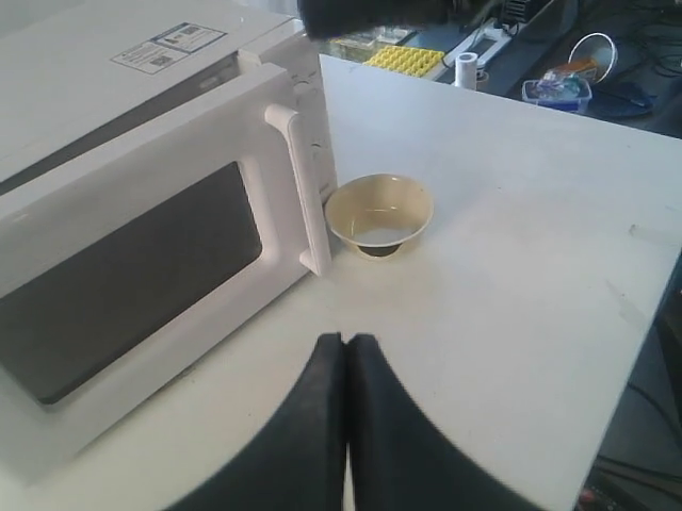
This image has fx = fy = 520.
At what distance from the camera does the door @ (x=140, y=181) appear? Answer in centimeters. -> 39.1cm
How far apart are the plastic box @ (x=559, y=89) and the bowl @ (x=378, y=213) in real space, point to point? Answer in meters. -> 1.980m
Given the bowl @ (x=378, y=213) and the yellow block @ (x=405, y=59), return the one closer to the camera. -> the bowl
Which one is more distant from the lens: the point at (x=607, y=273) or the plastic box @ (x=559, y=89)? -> the plastic box @ (x=559, y=89)
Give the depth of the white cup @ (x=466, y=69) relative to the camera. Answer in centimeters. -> 209.1cm
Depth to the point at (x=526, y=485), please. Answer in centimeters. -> 41.9cm
